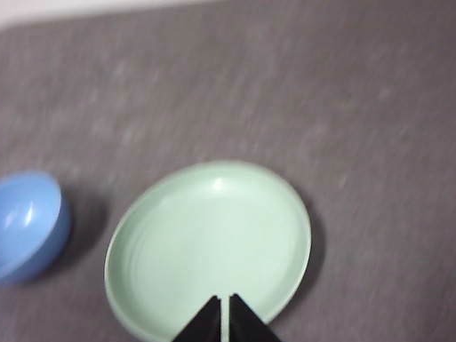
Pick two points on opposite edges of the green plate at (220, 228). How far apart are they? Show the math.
Physical span: about 20.1 cm
Opposite edges: (106, 256), (309, 251)
Apparent span = sqrt((309 - 106)^2 + (256 - 251)^2) = 203 px
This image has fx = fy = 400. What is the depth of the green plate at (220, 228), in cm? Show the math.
Distance = focal length * physical span / apparent span = 400 * 20.1 / 203 = 39.6 cm
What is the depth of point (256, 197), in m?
0.42
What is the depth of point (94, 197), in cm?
49.3
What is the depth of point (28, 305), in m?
0.42
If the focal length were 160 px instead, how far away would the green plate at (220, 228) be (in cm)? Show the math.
Distance = focal length * physical span / apparent span = 160 * 20.1 / 203 = 15.8 cm
